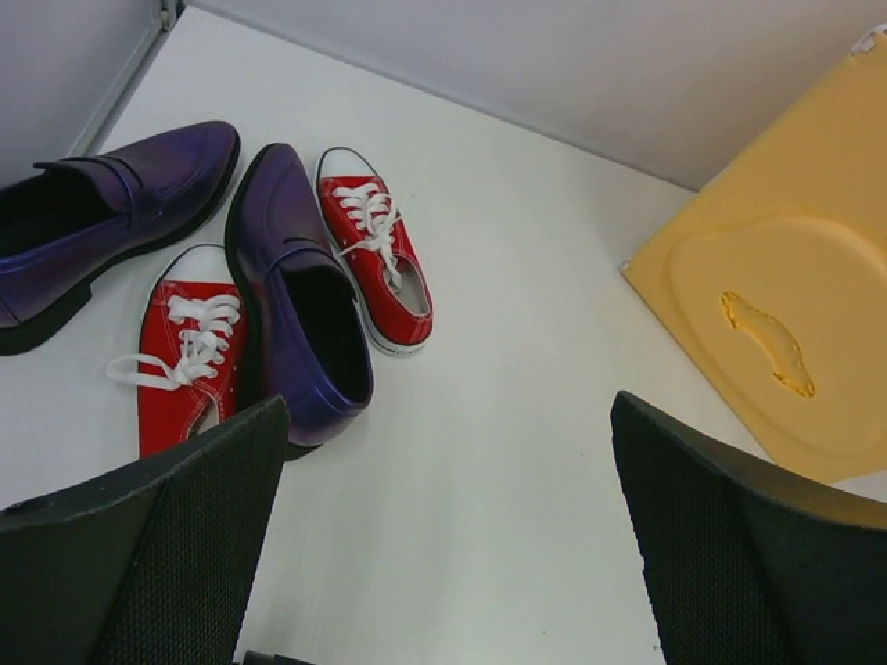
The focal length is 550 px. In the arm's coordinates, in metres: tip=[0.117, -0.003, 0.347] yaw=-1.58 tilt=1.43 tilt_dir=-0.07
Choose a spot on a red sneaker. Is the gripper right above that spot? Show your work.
Red sneaker: at (365, 225)
Where the gripper would land: (296, 570)
Offset right in the picture ~ 0.018 m
Offset up in the picture ~ 0.316 m
Picture right, in the arm's axes = (cos(yaw), sin(yaw)) = (cos(-1.58), sin(-1.58)) = (-0.009, -1.000)
Picture up, in the arm's axes = (-sin(yaw), cos(yaw)) = (1.000, -0.009)
Move = offset right * picture right + offset up * picture up = 0.018 * (-0.009, -1.000) + 0.316 * (1.000, -0.009) = (0.316, -0.021) m
Target = tip + move = (0.117, -0.003) + (0.316, -0.021) = (0.433, -0.024) m
Length of the move = sqrt(0.316**2 + (-0.021)**2) = 0.317 m
Lined up (within 0.02 m)? 0.317 >= 0.02, so no
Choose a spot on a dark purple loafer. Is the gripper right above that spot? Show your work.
Dark purple loafer: at (100, 211)
Where the gripper would land: (296, 570)
Offset right in the picture ~ -0.196 m
Offset up in the picture ~ 0.245 m
Picture right, in the arm's axes = (cos(yaw), sin(yaw)) = (cos(-1.58), sin(-1.58)) = (-0.009, -1.000)
Picture up, in the arm's axes = (-sin(yaw), cos(yaw)) = (1.000, -0.009)
Move = offset right * picture right + offset up * picture up = -0.196 * (-0.009, -1.000) + 0.245 * (1.000, -0.009) = (0.247, 0.194) m
Target = tip + move = (0.117, -0.003) + (0.247, 0.194) = (0.364, 0.191) m
Length of the move = sqrt(0.247**2 + 0.194**2) = 0.314 m
Lined up (within 0.02 m)? 0.314 >= 0.02, so no
